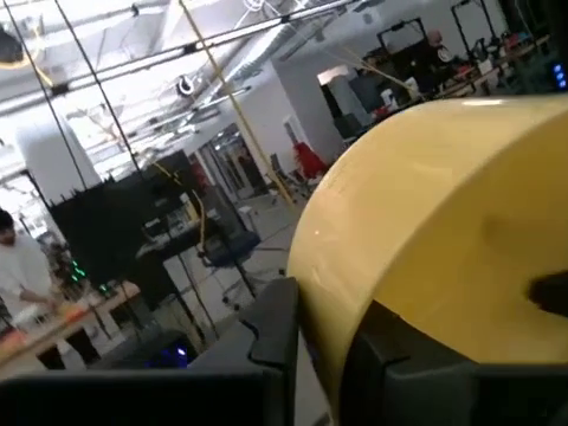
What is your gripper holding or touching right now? A shiny yellow bowl-like object.
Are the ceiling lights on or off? The ceiling lights are on.
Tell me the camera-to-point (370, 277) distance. 0.08 m
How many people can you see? Just one.
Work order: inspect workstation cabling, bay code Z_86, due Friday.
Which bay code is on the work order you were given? The bay code on the work order is Z_86.
